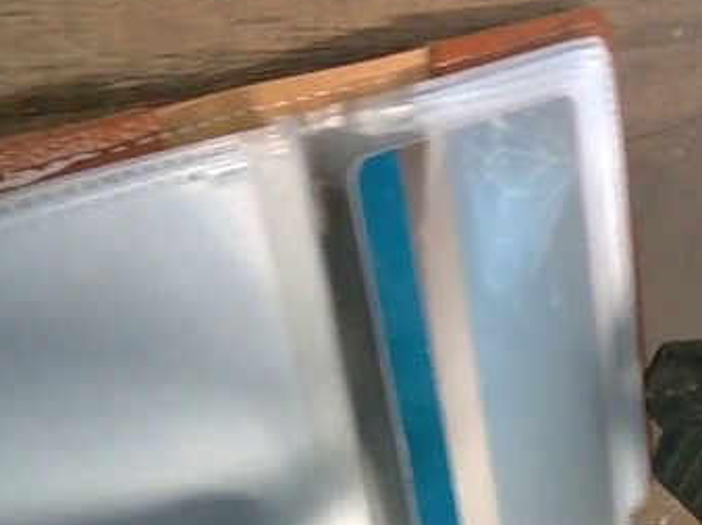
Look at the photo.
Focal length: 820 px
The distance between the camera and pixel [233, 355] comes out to 0.090m.
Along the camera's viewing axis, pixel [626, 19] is 0.167m out.
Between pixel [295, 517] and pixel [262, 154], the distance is 0.043m.
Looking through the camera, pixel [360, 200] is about 0.100m away.
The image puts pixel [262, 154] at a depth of 0.090m.
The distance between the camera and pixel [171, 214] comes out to 0.084m.
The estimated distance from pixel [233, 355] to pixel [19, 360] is 0.022m.
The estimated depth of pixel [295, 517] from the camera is 0.098m.
